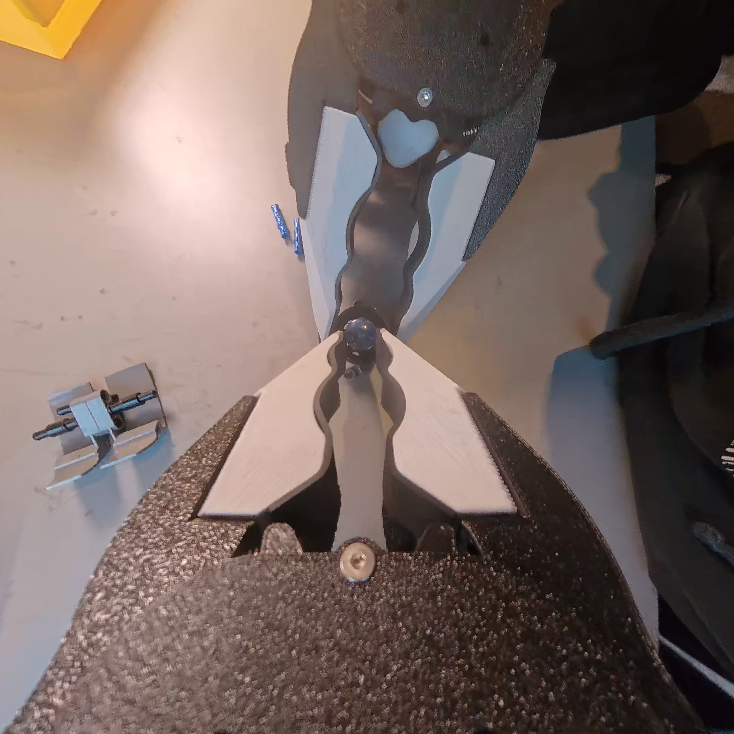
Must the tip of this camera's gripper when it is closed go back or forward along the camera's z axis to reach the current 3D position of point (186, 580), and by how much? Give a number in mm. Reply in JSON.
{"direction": "back", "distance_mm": 102}

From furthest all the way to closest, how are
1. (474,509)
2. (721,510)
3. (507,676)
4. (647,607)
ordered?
(647,607)
(721,510)
(474,509)
(507,676)

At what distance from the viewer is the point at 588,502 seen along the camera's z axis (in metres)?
0.179

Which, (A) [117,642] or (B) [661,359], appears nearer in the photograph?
(A) [117,642]

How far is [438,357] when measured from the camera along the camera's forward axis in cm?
19.1

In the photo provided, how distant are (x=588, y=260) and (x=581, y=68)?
13.0cm

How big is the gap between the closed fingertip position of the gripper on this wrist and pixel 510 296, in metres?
0.110

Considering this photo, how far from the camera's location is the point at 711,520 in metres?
0.151

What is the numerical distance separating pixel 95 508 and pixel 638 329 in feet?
1.009

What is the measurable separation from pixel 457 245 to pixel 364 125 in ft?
0.199

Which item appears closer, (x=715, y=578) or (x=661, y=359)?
(x=715, y=578)

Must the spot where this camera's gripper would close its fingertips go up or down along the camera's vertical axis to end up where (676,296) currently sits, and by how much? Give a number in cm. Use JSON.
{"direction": "up", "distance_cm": 2.6}

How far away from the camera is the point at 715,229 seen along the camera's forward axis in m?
0.172

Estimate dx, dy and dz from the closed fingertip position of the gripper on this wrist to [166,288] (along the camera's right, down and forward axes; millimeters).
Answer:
(-126, -35, 40)

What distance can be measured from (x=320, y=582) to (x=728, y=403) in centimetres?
20.3

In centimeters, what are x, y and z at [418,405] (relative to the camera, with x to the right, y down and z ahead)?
(1.5, 1.1, 9.2)

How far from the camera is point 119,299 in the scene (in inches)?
7.49

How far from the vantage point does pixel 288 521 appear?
6.6 cm

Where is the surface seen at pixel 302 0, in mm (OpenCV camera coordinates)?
(-50, -283, 238)

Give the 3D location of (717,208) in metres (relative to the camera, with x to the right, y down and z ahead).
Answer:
(0.201, -0.091, 0.176)

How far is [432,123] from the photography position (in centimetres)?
13.3

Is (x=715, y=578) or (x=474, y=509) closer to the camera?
(x=474, y=509)

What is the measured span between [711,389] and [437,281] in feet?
0.480

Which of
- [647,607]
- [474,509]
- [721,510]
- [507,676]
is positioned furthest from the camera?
[647,607]

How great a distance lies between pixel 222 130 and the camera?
0.215 meters

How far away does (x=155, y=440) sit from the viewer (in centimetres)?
16.5

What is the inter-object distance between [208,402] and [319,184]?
13.3 cm
